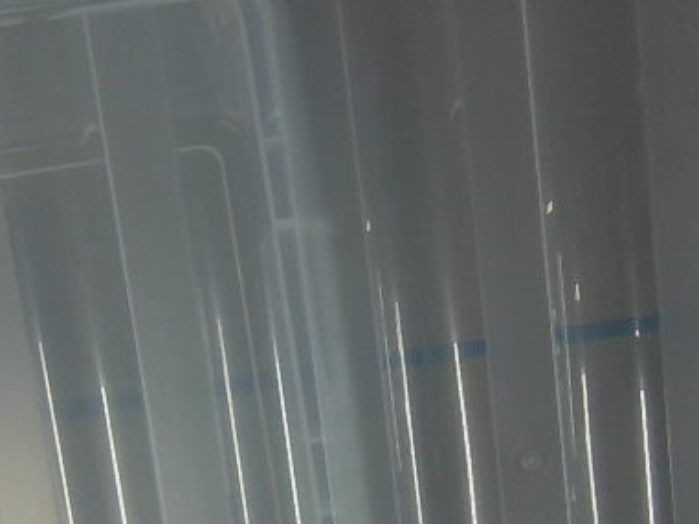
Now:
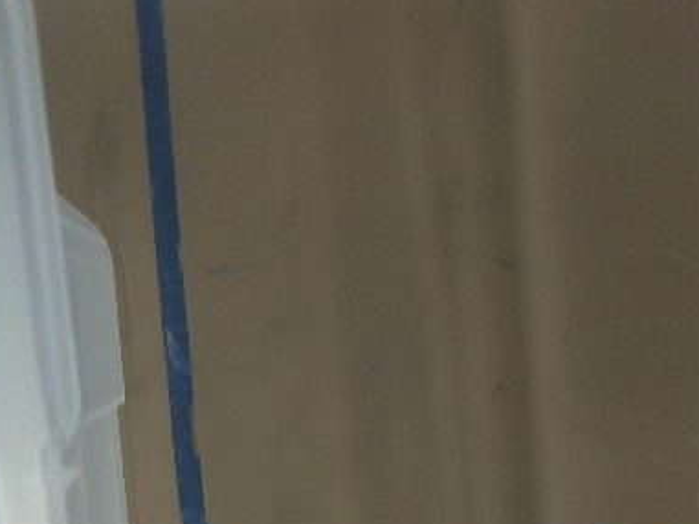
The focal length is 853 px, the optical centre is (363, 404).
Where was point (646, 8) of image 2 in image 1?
out of view
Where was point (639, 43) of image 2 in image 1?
out of view
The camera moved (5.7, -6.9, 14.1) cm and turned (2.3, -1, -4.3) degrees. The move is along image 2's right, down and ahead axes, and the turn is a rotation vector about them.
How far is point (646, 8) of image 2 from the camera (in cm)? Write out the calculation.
Match in image 1: out of view, so can't triangulate
Depth by eye ≈ 32.1 cm
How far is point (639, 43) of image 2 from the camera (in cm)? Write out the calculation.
Match in image 1: out of view, so can't triangulate
Depth by eye ≈ 32.2 cm
